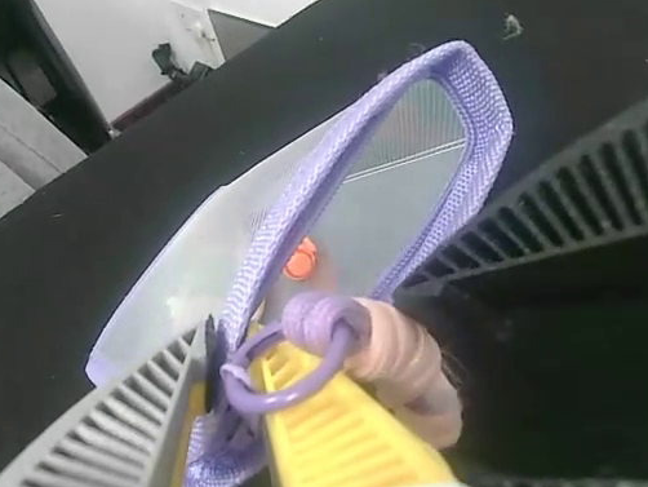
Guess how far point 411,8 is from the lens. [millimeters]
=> About 493mm
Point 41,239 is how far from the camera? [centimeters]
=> About 41.1cm
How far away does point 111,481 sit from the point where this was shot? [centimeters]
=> About 8.2cm
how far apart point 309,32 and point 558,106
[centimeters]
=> About 23.2cm
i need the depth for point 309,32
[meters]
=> About 0.509m
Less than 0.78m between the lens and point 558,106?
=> Yes
